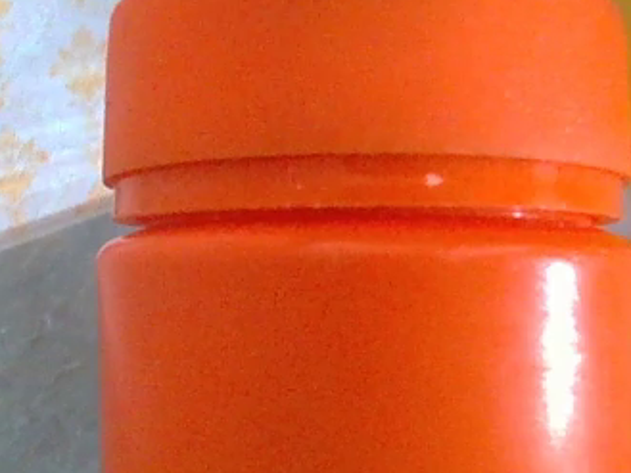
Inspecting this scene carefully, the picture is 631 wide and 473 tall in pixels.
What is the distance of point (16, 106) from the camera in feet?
1.78

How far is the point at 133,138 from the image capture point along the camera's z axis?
0.06 m

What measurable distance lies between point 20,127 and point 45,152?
0.03 metres

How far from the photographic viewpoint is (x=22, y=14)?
52.4cm

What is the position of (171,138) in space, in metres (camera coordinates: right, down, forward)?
(-0.011, -0.007, 0.058)

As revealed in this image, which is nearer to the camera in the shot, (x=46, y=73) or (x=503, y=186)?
(x=503, y=186)

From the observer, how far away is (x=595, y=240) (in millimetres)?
60

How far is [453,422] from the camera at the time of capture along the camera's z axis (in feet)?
0.17

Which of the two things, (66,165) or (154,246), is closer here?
(154,246)

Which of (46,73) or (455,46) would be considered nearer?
(455,46)

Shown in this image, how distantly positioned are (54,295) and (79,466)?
15.0cm

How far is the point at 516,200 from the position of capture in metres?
0.06

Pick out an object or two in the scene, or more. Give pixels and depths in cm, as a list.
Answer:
- red-orange cap [367,60]: 5.3 cm

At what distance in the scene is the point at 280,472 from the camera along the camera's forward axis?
5.3 cm

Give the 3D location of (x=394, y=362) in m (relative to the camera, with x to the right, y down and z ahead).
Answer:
(0.005, 0.009, 0.052)

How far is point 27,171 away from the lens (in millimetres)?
567
